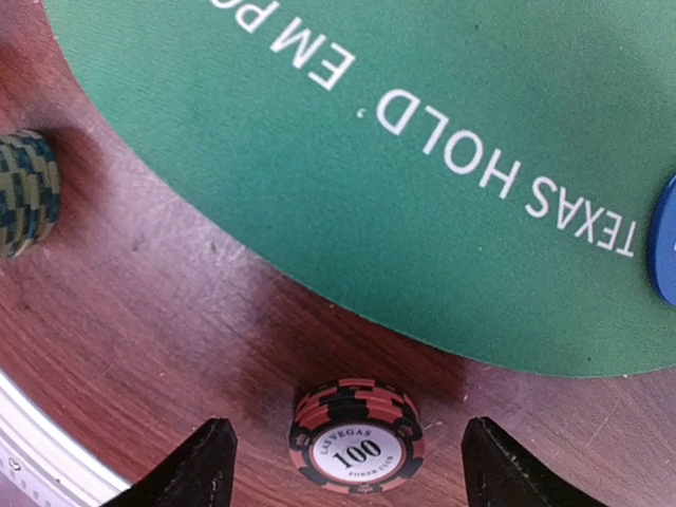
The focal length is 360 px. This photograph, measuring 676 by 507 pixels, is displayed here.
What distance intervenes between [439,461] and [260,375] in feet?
0.230

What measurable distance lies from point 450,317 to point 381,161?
0.044 metres

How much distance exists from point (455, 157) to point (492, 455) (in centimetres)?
7.6

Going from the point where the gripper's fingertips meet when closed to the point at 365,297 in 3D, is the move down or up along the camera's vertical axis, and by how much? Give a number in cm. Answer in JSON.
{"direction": "up", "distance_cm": 4.3}

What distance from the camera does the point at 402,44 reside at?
7.4 centimetres

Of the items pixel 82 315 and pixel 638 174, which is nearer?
pixel 638 174

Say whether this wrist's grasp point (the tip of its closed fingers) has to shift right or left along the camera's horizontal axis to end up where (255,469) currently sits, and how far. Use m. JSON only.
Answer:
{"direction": "left", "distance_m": 0.034}

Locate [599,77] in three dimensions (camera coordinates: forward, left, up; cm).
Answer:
(7.2, -6.9, 4.7)

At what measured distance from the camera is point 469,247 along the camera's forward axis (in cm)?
8.6

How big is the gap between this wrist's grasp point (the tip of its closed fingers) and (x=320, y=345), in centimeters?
3.0

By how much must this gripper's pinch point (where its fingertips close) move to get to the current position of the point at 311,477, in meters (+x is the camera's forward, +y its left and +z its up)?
(0.003, 0.012, -0.015)

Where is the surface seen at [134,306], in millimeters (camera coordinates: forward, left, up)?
(97, 65, -17)

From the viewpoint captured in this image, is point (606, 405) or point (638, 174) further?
point (606, 405)

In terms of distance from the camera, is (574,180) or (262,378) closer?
(574,180)

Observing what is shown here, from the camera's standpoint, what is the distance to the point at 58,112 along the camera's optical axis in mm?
82

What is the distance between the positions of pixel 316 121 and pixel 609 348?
113 mm

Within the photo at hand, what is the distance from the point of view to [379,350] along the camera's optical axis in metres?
0.097

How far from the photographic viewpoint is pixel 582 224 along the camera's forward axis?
0.271 feet

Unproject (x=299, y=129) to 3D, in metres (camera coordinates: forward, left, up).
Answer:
(0.080, 0.010, 0.028)

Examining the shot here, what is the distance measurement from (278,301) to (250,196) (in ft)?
0.094

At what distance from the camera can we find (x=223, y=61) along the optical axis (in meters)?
0.076

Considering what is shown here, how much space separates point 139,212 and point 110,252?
0.059ft

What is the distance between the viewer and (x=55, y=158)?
0.281ft

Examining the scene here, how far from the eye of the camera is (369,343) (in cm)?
9.7

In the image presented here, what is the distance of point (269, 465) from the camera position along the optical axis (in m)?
0.112
